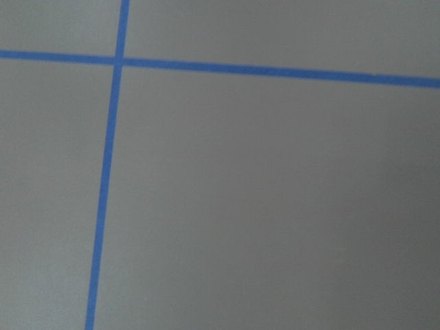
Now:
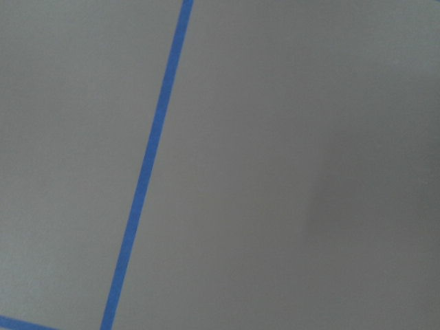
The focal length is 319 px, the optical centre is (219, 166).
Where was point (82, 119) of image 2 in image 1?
[39, 241]
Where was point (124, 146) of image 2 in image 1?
[72, 260]
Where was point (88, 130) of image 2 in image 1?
[44, 249]
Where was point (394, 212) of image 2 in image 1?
[309, 296]
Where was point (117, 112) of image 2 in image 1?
[64, 232]
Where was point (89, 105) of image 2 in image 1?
[42, 229]
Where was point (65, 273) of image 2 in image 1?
out of view
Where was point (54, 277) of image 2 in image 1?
out of view
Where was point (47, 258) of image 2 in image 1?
out of view
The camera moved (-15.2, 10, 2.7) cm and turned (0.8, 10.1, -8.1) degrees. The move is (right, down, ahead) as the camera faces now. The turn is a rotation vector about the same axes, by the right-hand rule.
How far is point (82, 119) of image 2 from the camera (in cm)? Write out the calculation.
In image 1: (39, 241)
Lens distortion: small
Without the rotation = (39, 241) rotated by (-0.8, -10.1, 8.1) degrees = (-56, 222)
Disparity in x = -56 - 82 = -138 px
Pixels from centre = -56 - 219 = -275 px
Depth = (focal length * move right - pixels from centre * move ahead) / disparity = (319 * (-15.2) - (-275) * 2.7) / (-138) = (-4848.8 - (-742.5)) / (-138) = -4106.3 / (-138) = 29.8 cm
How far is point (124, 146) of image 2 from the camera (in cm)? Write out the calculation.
In image 1: (72, 260)
Lens distortion: small
Without the rotation = (72, 260) rotated by (-0.8, -10.1, 8.1) degrees = (-18, 247)
Disparity in x = -18 - 124 = -142 px
Pixels from centre = -18 - 219 = -237 px
Depth = (focal length * move right - pixels from centre * move ahead) / disparity = (319 * (-15.2) - (-237) * 2.7) / (-142) = (-4848.8 - (-639.9)) / (-142) = -4208.9 / (-142) = 29.6 cm
